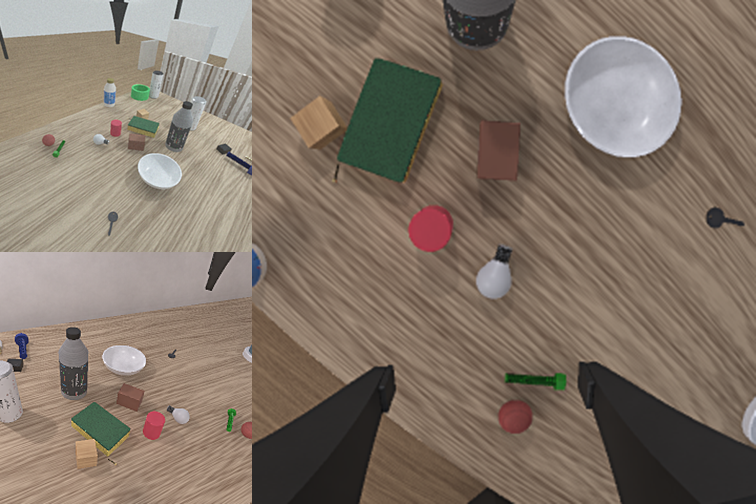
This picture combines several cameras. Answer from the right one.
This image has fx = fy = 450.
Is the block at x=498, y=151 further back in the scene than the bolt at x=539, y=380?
no
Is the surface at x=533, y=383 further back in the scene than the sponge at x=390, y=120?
yes
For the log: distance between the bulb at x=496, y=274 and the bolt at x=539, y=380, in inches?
approx. 5.5 inches
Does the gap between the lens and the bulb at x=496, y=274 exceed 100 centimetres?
no
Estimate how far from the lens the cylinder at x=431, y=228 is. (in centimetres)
approx. 41.1 centimetres
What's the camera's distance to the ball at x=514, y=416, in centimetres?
approx. 46.8 centimetres
